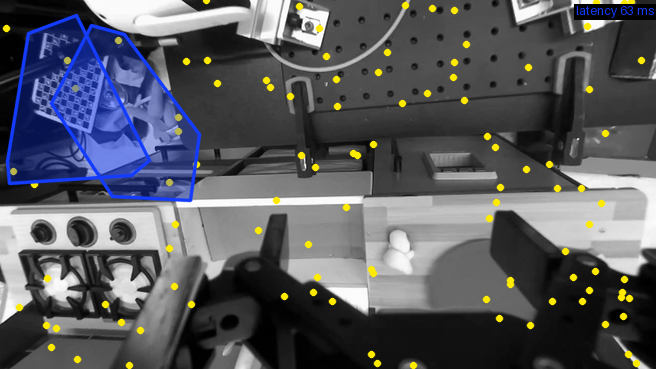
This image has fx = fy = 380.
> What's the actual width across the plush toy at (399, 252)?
4.3 centimeters
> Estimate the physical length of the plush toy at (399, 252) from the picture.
6.4 centimeters
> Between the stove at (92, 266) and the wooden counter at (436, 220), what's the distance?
61.8 centimeters
